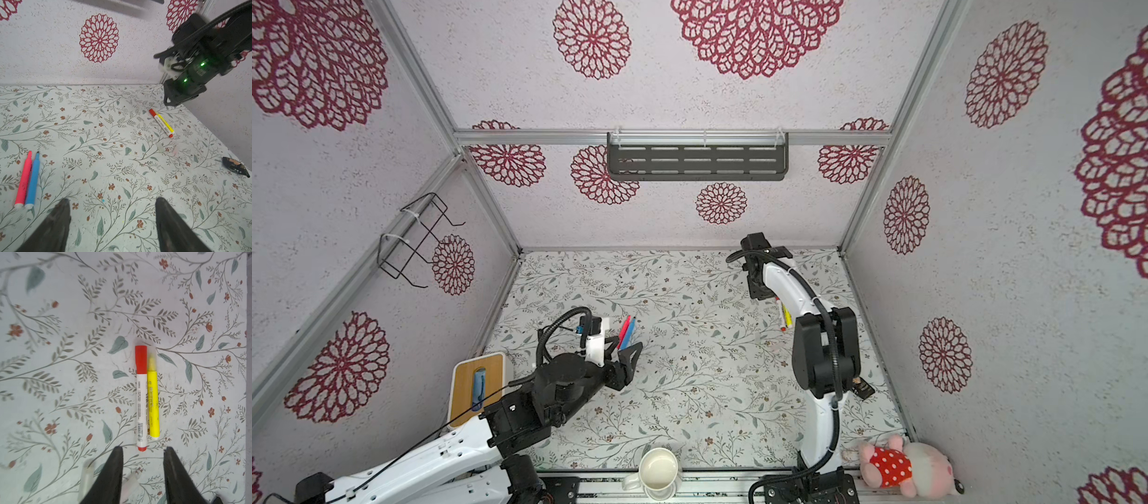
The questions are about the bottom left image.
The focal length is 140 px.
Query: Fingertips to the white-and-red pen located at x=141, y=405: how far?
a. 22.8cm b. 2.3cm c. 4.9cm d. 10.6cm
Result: d
